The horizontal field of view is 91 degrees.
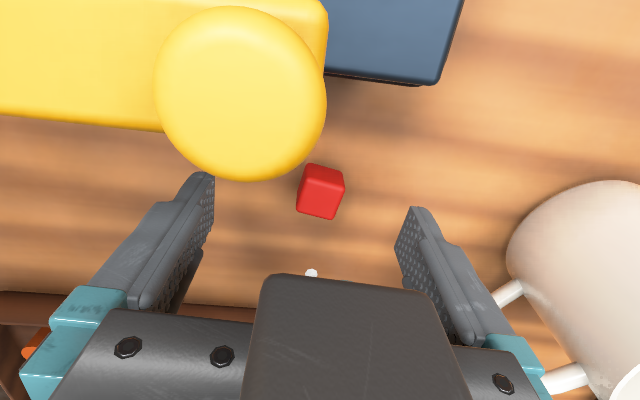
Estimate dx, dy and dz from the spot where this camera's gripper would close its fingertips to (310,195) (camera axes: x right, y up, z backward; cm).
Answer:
(-0.1, 0.9, -1.7)

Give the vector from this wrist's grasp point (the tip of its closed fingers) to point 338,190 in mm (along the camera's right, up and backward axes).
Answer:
(15, 12, -16)

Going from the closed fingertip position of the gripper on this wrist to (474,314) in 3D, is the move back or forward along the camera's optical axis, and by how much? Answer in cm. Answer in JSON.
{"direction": "back", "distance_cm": 5.8}

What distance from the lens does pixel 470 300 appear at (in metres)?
0.104

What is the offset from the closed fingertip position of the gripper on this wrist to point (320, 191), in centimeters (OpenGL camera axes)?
(0.5, 1.1, -1.6)

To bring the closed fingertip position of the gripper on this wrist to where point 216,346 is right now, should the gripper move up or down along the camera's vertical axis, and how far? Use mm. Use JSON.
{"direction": "down", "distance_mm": 23}

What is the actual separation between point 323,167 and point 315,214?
0.029 m

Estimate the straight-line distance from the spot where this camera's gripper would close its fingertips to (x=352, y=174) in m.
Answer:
0.050

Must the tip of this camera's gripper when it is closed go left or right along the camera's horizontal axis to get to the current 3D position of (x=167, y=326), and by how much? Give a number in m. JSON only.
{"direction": "left", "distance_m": 0.027}

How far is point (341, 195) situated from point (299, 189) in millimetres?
26

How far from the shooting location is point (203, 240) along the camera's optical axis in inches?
5.51

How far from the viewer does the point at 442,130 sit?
18.2cm

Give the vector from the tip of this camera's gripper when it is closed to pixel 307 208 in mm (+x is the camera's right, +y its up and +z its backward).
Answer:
(-3, 2, -21)

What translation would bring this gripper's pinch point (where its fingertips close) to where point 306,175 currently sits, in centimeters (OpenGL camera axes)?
(-0.3, 2.0, -1.6)

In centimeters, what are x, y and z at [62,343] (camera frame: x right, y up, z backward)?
(-5.6, -3.1, -6.8)

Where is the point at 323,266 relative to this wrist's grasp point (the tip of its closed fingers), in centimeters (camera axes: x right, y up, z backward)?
(0.7, -4.3, -7.6)

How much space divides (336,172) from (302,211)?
31 mm

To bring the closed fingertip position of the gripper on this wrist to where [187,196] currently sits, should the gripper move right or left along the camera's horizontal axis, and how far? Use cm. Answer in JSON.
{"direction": "left", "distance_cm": 4.8}

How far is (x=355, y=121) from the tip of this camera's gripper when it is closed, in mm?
60

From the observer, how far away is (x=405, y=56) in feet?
0.324
